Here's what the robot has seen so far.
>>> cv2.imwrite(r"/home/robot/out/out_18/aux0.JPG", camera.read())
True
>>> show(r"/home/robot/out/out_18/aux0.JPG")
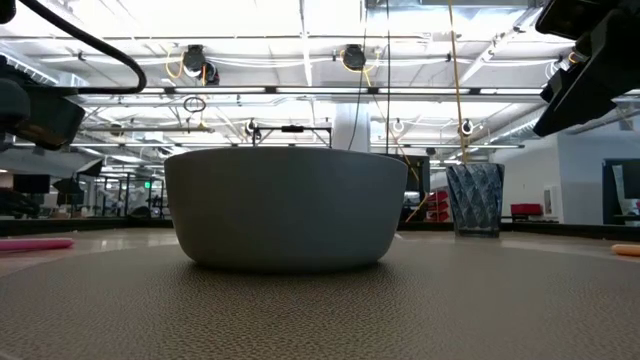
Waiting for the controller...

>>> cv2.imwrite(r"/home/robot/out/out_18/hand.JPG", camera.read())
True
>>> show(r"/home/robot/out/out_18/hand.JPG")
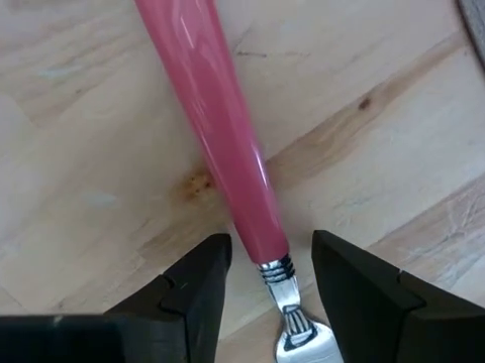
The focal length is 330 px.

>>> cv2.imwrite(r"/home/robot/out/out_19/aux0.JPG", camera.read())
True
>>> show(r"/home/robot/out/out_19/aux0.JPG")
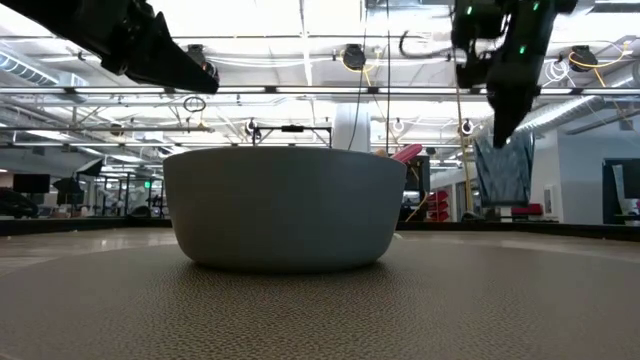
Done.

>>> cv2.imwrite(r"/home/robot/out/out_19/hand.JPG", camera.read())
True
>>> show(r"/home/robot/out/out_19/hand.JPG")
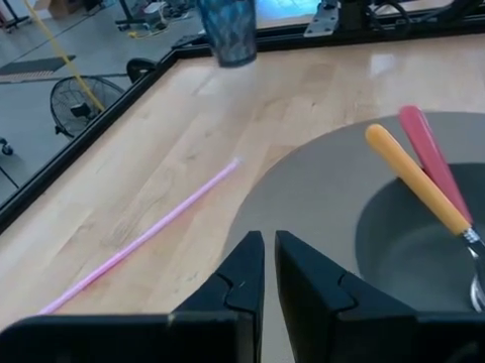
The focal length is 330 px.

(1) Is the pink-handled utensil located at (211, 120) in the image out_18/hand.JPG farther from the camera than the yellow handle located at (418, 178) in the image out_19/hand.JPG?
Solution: no
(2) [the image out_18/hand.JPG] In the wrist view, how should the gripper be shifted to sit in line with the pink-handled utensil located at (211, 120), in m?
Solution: left: 0.016 m; up: 0.043 m
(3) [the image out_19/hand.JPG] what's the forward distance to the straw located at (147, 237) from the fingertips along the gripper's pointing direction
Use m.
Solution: 0.211 m
